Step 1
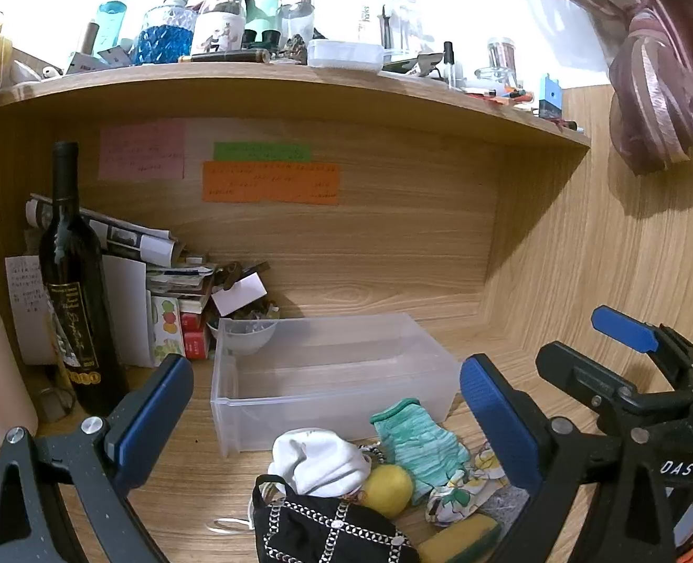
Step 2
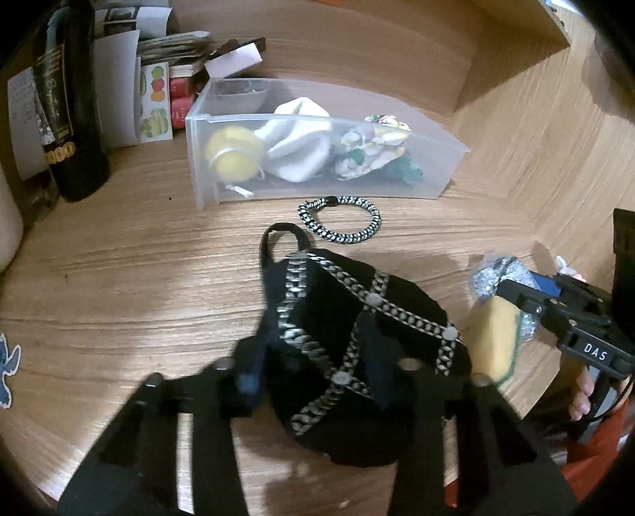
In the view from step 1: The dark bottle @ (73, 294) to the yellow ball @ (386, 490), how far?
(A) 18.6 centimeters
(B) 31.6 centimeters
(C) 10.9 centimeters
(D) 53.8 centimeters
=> B
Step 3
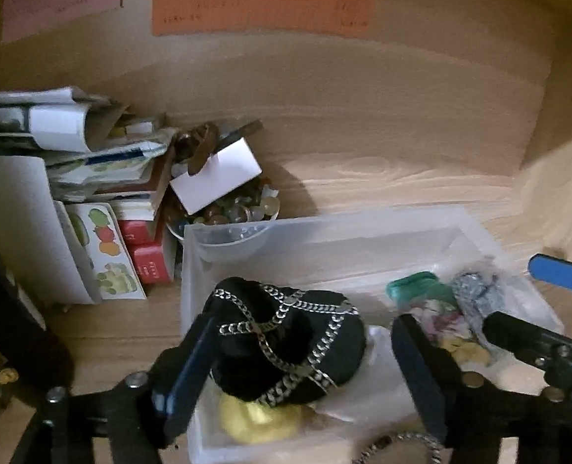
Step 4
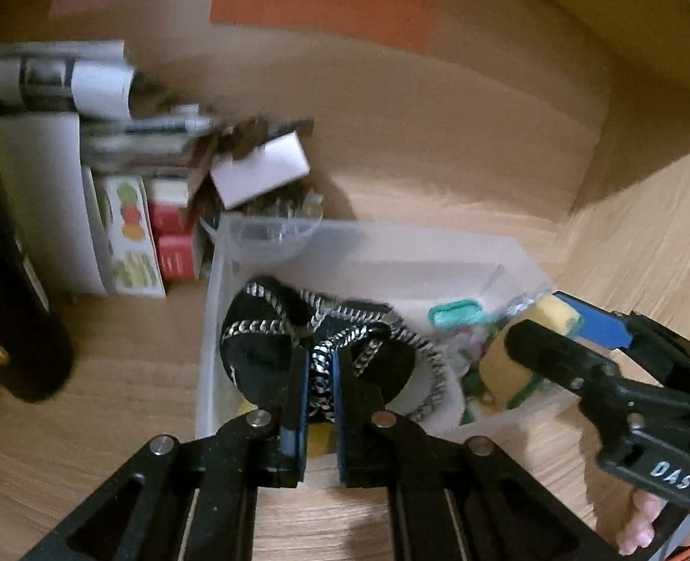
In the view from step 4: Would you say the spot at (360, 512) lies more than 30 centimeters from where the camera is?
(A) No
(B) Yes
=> A
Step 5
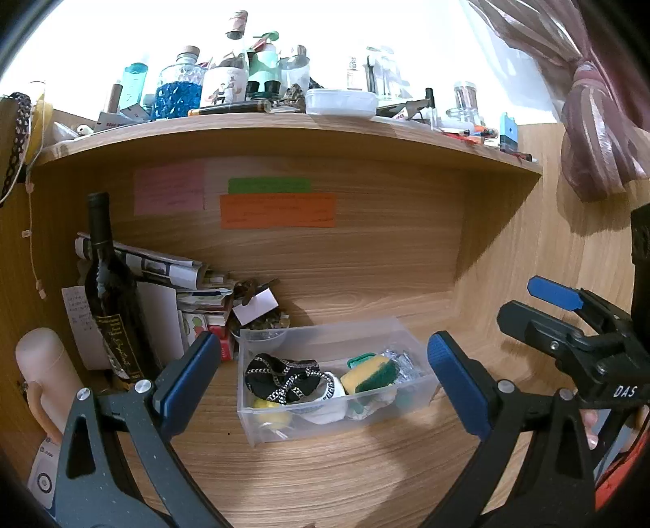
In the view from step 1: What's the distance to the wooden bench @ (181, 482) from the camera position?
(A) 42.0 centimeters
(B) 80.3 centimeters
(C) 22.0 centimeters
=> C
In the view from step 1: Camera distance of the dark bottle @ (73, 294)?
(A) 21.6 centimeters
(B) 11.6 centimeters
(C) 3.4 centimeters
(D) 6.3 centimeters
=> A
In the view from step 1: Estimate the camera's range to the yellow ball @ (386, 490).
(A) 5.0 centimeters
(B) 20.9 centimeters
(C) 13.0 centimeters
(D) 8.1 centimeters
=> B
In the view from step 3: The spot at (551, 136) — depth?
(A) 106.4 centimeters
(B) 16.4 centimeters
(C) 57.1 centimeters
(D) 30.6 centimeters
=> D
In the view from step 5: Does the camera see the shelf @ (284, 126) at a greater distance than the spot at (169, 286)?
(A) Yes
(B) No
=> B
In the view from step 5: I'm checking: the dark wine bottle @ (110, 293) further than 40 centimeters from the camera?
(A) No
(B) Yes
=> A
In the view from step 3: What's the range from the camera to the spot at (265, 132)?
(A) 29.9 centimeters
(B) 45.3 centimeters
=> A
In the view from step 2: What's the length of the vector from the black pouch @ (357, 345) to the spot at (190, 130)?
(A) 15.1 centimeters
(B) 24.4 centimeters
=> A
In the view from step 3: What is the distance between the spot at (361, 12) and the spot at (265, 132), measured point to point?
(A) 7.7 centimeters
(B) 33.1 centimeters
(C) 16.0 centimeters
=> C
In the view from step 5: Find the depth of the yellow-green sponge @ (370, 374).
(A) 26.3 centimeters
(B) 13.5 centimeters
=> A
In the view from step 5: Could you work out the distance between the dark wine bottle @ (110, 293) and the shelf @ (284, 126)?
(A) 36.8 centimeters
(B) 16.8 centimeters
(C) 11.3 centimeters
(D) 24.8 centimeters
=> D
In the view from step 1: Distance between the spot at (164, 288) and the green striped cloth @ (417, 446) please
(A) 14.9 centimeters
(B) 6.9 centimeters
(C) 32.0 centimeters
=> C
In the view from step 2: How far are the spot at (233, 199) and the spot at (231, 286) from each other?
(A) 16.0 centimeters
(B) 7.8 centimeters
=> B
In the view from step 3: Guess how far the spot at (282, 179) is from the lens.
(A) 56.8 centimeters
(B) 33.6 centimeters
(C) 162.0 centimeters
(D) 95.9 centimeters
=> B
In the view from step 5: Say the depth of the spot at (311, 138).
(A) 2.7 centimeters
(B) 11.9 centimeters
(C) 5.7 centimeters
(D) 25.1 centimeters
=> D
